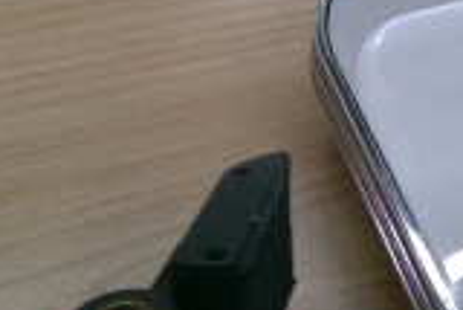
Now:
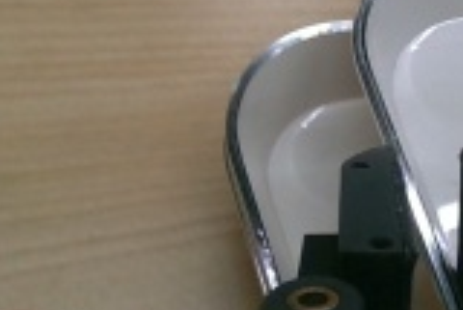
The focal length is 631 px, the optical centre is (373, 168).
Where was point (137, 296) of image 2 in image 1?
hidden
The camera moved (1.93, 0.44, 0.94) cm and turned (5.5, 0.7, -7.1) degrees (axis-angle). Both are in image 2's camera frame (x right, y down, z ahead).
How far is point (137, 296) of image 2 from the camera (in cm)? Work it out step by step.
In image 1: hidden, so can't triangulate
Depth by eye ~ 12.0 cm
